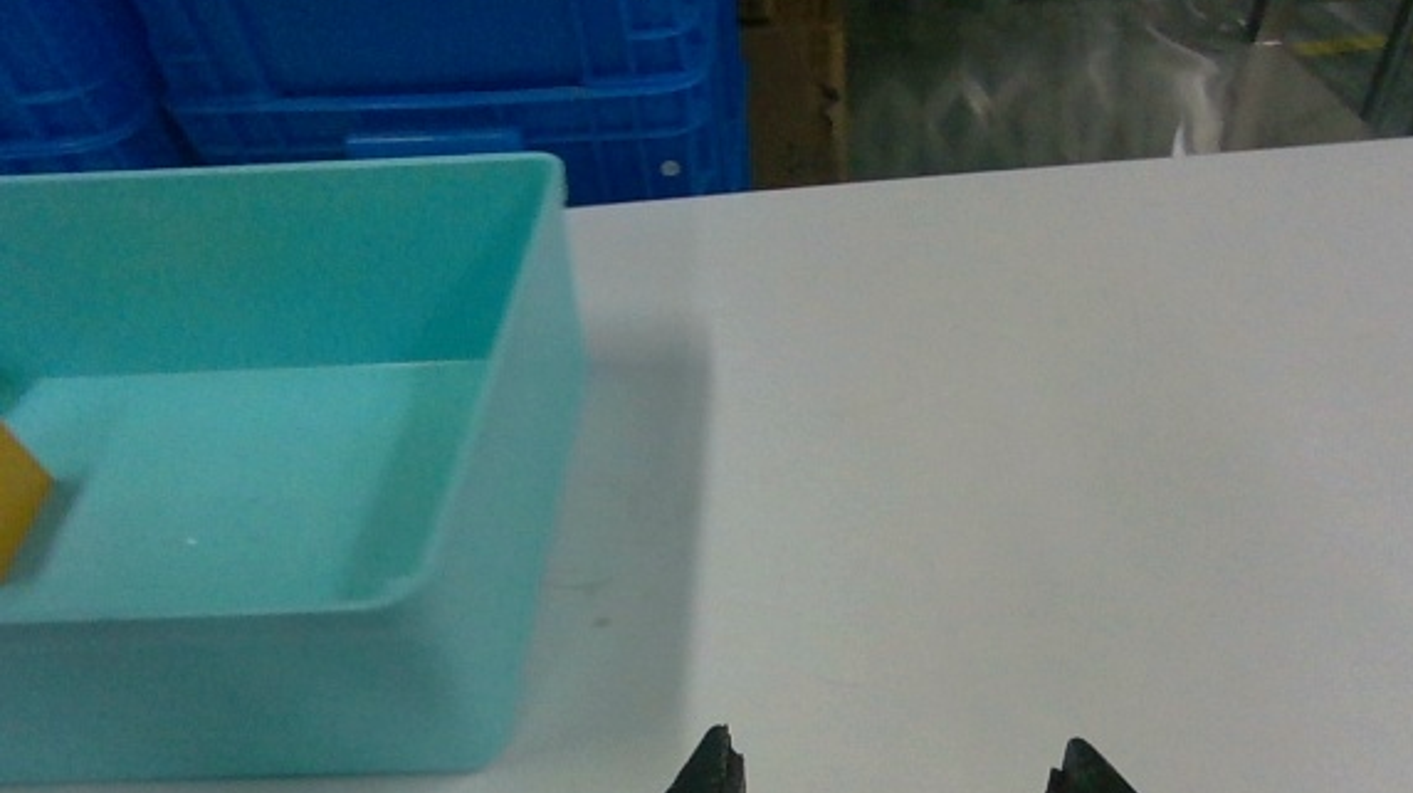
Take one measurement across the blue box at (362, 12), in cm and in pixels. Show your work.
Physical size ≈ 30.5 cm
Endpoints: (142, 12), (710, 12)
Size in the image = 710 − 142 = 568 px
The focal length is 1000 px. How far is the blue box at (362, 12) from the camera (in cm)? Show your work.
Distance from the camera = focal length × physical size ÷ size in the image = 1000 × 30.5 ÷ 568 = 53.7 cm
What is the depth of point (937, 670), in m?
0.356
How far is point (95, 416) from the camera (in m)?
0.451
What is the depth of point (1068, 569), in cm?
38.8
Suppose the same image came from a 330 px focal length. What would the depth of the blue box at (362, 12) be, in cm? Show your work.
Distance from the camera = focal length × physical size ÷ size in the image = 330 × 30.5 ÷ 568 = 17.7 cm
